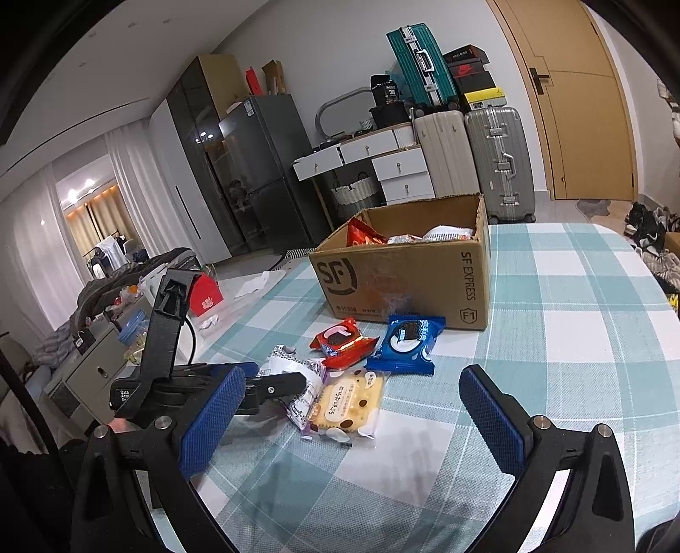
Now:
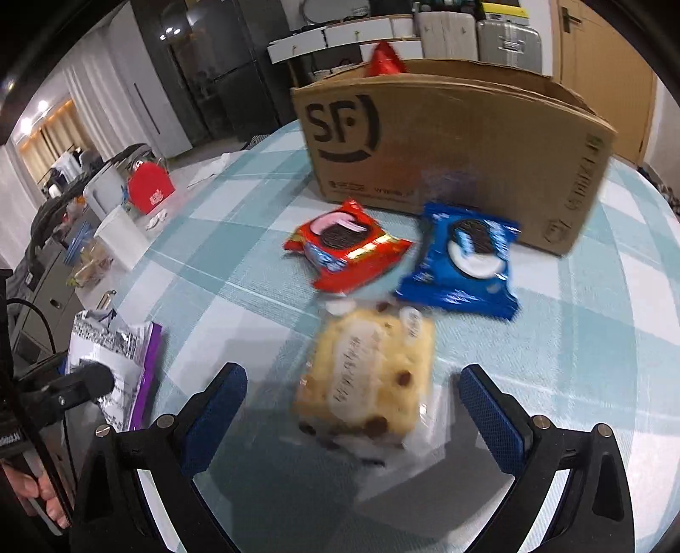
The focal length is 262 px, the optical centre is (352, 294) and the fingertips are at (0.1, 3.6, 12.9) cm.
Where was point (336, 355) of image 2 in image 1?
[331, 395]
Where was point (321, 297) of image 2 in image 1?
[328, 370]
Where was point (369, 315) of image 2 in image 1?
[350, 376]
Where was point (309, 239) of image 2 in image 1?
[322, 341]
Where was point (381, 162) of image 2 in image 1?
[361, 294]
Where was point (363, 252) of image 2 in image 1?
[347, 346]
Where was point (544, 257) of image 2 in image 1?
[469, 334]
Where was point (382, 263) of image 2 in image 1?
[359, 352]
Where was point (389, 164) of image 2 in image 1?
[365, 295]
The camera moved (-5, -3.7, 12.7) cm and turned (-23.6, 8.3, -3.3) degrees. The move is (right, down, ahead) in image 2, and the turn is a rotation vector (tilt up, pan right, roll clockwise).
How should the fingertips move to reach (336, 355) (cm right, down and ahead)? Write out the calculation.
Match in image 1: (331, 395)
Lens distortion: too large to triangulate
Estimated depth ~ 11.9 cm
Right of the camera = (x - centre x) * depth / focal length = (336 - 352) * 11.9 / 262 = -0.7 cm
Down from the camera = (y - centre y) * depth / focal length = (355 - 294) * 11.9 / 262 = 2.8 cm
Offset = (right, down, depth) - fingertips = (-0.7, 2.8, 11.9) - (0.1, 3.6, 12.9) = (-0.8, -0.8, -1.0) cm
Between the fingers? maybe
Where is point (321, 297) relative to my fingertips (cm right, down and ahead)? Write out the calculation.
Match in image 1: (328, 370)
Lens distortion: too large to triangulate
Estimated depth ~ 16.6 cm
Right of the camera = (x - centre x) * depth / focal length = (321 - 352) * 16.6 / 262 = -2.0 cm
Down from the camera = (y - centre y) * depth / focal length = (297 - 294) * 16.6 / 262 = 0.2 cm
Offset = (right, down, depth) - fingertips = (-2.0, 0.2, 16.6) - (0.1, 3.6, 12.9) = (-2.1, -3.4, 3.7) cm
Between the fingers? no
